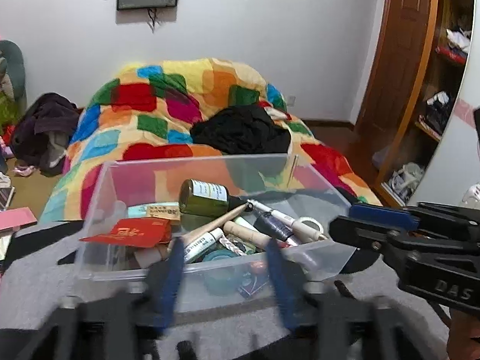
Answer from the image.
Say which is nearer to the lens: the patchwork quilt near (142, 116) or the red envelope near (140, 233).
red envelope
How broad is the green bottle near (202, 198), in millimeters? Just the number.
39
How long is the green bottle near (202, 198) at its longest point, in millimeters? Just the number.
77
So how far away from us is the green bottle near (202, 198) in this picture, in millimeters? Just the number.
261
